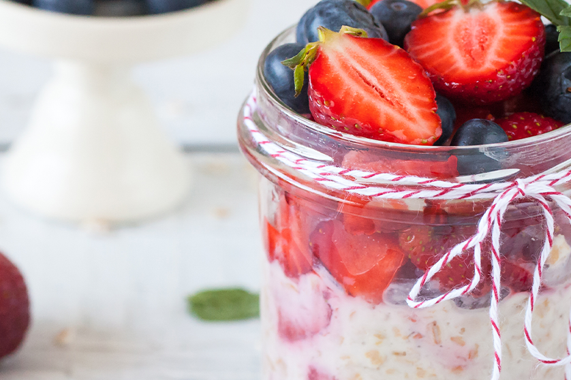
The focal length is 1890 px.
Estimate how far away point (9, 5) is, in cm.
54.5
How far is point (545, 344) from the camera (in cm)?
40.3
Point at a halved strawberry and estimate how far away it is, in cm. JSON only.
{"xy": [478, 50], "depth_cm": 38.6}
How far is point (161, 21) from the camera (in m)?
0.538
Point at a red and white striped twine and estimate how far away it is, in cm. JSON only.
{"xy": [486, 238], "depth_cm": 38.5}
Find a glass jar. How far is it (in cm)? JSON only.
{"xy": [427, 361], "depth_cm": 40.0}
